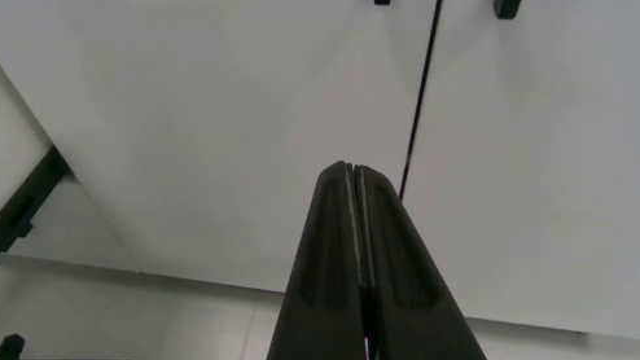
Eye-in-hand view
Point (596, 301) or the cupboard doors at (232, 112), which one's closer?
the cupboard doors at (232, 112)
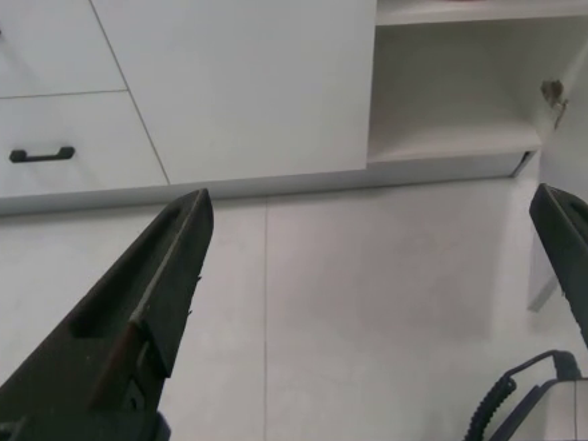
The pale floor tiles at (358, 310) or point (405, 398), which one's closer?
point (405, 398)
